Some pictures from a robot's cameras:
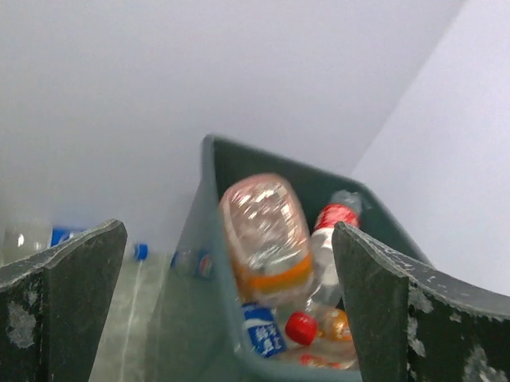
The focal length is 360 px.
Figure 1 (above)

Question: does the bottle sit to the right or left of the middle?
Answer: right

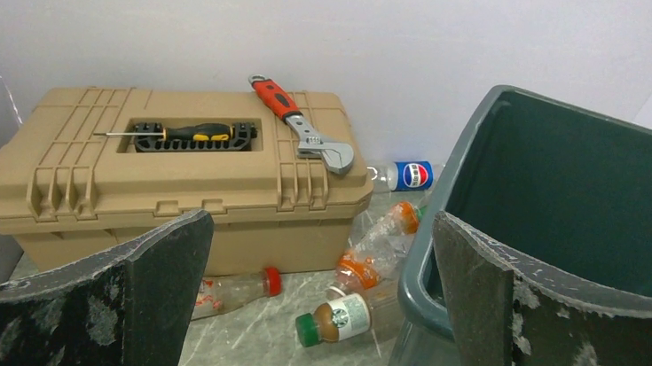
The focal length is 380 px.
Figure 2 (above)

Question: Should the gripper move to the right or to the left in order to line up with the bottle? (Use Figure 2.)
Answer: left

